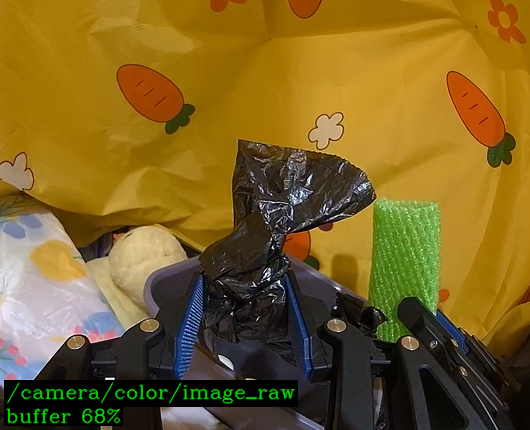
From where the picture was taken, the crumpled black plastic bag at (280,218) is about 111 mm away.
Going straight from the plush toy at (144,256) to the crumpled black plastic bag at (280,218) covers 285 mm.
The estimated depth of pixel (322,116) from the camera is 393 mm.
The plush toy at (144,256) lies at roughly 326 mm from the camera.
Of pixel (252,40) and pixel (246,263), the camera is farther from pixel (252,40).
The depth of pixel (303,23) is 345 mm.
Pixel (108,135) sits 335 mm from the camera.
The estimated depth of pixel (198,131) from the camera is 454 mm.
